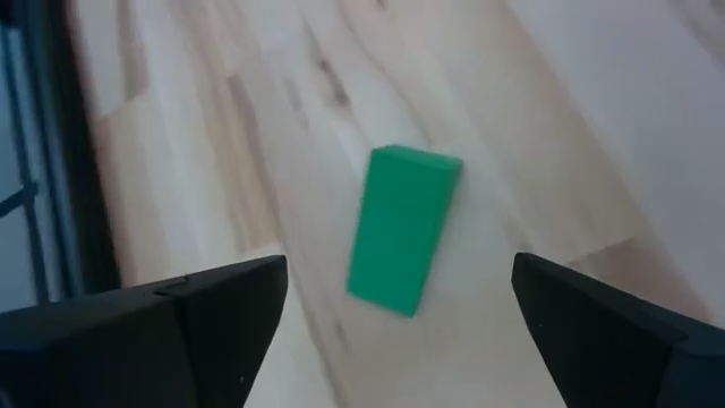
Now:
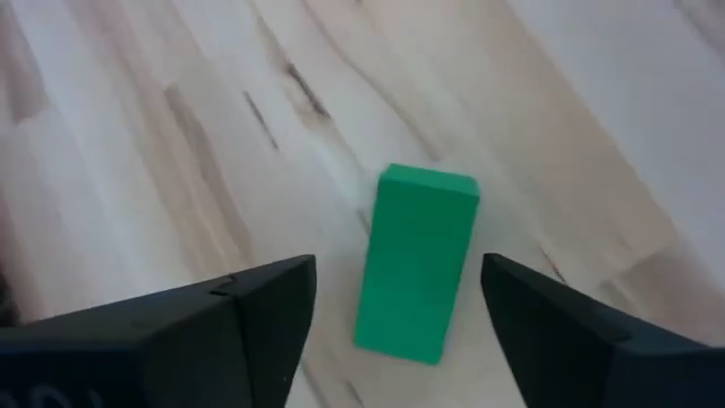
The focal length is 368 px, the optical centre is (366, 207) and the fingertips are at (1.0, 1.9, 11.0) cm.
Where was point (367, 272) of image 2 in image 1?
[360, 231]
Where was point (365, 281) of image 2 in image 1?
[358, 239]
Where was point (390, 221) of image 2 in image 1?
[377, 185]
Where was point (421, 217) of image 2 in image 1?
[403, 183]
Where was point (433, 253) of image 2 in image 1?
[410, 214]
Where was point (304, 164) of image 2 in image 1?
[324, 142]
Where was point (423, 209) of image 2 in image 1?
[404, 176]
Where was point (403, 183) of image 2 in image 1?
[392, 156]
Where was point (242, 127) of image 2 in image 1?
[282, 110]
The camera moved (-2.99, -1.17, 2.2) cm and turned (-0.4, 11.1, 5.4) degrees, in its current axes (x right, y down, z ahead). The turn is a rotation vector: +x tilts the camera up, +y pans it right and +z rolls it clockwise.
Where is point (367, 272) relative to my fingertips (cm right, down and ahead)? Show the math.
In image 1: (360, 231)
Lens distortion: small
Without the rotation = (360, 231) rotated by (0.4, -11.1, -5.4) degrees = (290, 233)
Disparity in x = 290 - 367 = -77 px
Pixels from centre = 290 - 366 = -76 px
Depth = (focal length * move right - pixels from centre * move ahead) / disparity = (368 * (-2.99) - (-76) * 2.2) / (-77) = (-1100.32 - (-167.2)) / (-77) = -933.12 / (-77) = 12.1 cm
Right of the camera = (x - centre x) * depth / focal length = (367 - 366) * 12.1 / 368 = 0.0 cm
Down from the camera = (y - centre y) * depth / focal length = (272 - 207) * 12.1 / 368 = 2.1 cm
From the fingertips = (right, down, depth) - fingertips = (0.0, 2.1, 12.1) - (1.0, 1.9, 11.0) = (-1.0, 0.2, 1.1) cm
Between the fingers? maybe
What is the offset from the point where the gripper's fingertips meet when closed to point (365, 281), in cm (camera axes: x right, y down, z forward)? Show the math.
In image 1: (358, 239)
Lens distortion: small
Without the rotation = (358, 239) rotated by (0.4, -11.1, -5.4) degrees = (289, 241)
Disparity in x = 289 - 365 = -76 px
Pixels from centre = 289 - 366 = -77 px
Depth = (focal length * move right - pixels from centre * move ahead) / disparity = (368 * (-2.99) - (-77) * 2.2) / (-76) = (-1100.32 - (-169.4)) / (-76) = -930.92 / (-76) = 12.2 cm
Right of the camera = (x - centre x) * depth / focal length = (365 - 366) * 12.2 / 368 = 0.0 cm
Down from the camera = (y - centre y) * depth / focal length = (281 - 207) * 12.2 / 368 = 2.5 cm
From the fingertips = (right, down, depth) - fingertips = (0.0, 2.5, 12.2) - (1.0, 1.9, 11.0) = (-1.0, 0.6, 1.2) cm
Between the fingers? maybe
